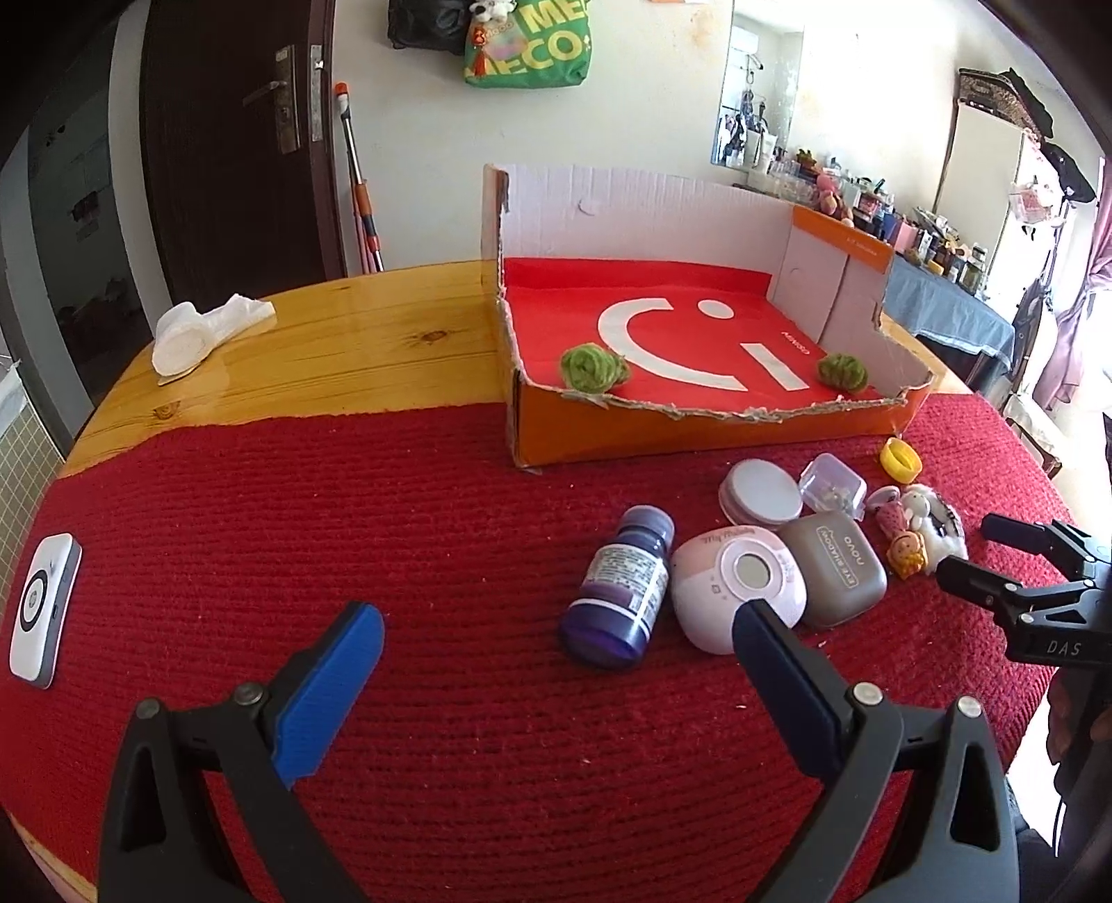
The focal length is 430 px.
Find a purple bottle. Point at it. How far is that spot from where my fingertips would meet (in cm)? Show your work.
Where the fingertips would meet: pixel (556, 591), depth ≈ 13.1 cm
Purple bottle: pixel (623, 591), depth ≈ 12.2 cm
Ahead = object depth - fingertip depth = 12.2 - 13.1 = -0.9 cm
Right of the fingertips ≈ 2.0 cm
Down from the fingertips ≈ -0.2 cm
Straight-line distance = sqrt(ahead^2 + right^2 + down^2) = sqrt((-0.9)^2 + 2.0^2 + (-0.2)^2) = 2.2 cm
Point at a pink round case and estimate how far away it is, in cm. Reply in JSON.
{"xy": [737, 584], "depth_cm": 12.4}
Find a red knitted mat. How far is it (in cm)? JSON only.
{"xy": [418, 528], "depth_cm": 15.6}
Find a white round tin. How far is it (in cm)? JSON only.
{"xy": [762, 490], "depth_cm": 16.6}
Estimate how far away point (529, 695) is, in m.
0.12
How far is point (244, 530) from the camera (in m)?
0.15
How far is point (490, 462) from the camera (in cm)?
18.3
